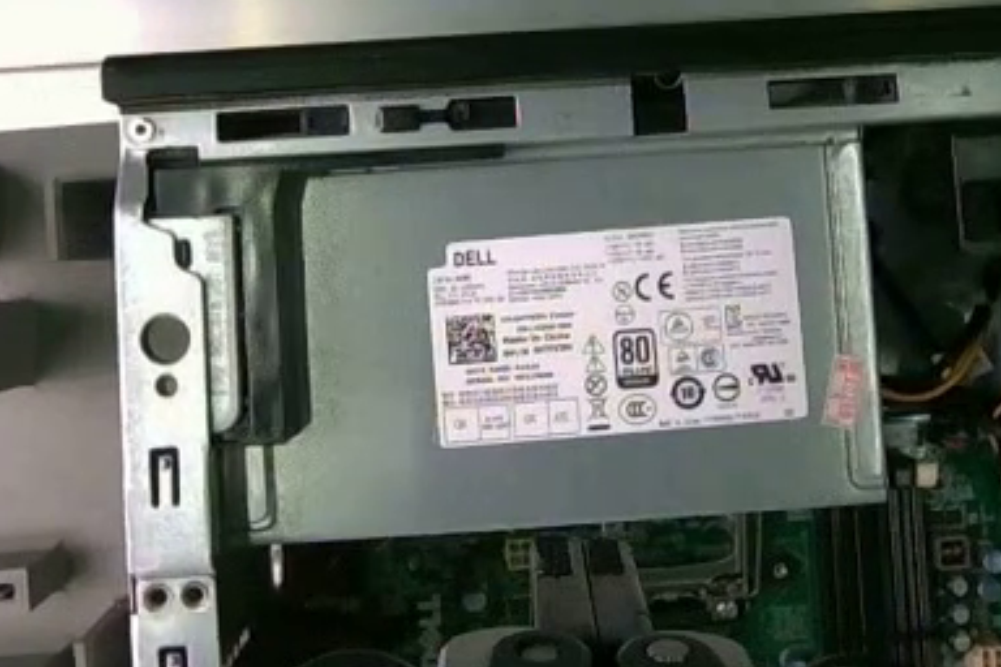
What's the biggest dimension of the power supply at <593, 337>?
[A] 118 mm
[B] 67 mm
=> A
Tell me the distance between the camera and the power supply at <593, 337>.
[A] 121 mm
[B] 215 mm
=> B
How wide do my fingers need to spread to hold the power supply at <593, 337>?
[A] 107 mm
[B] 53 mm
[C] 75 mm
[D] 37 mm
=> C
